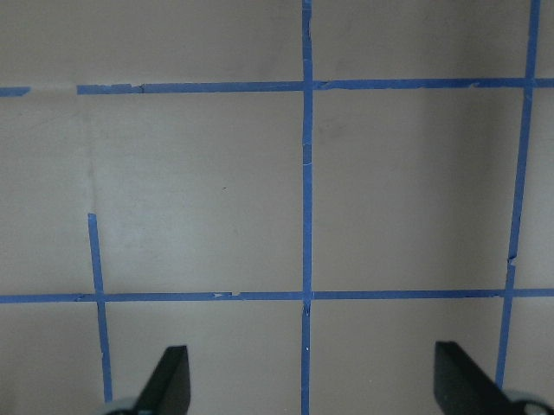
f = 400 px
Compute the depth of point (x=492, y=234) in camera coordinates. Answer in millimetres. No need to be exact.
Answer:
458 millimeters
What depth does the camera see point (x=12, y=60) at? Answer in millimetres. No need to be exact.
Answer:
426 millimeters
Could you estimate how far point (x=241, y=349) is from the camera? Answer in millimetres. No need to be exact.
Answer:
487 millimeters
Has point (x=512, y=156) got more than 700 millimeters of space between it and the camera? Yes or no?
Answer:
no
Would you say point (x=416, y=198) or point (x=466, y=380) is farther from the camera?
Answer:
point (x=416, y=198)
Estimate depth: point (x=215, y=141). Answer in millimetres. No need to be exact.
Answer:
441 millimeters
